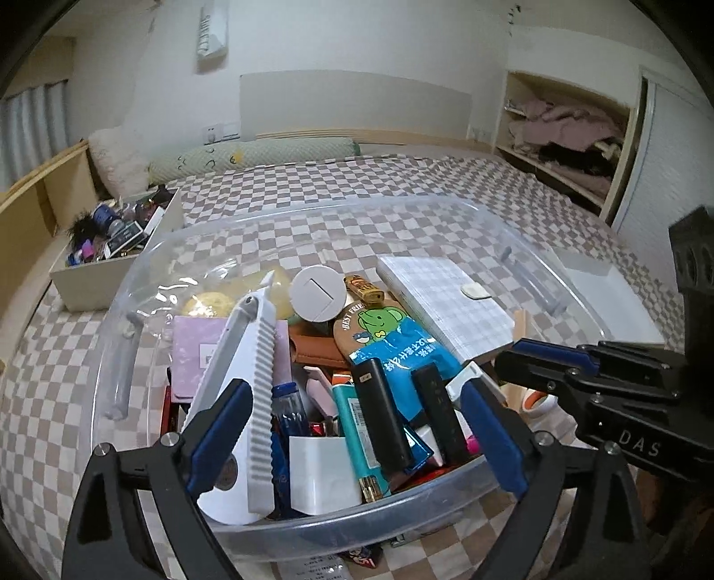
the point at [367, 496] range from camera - 13.4 cm.
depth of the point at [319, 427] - 18.5 cm.
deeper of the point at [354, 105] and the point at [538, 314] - The point at [354, 105].
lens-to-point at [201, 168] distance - 86.2 cm.
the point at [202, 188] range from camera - 79.0 cm.
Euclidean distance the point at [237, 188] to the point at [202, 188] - 14.8 cm.
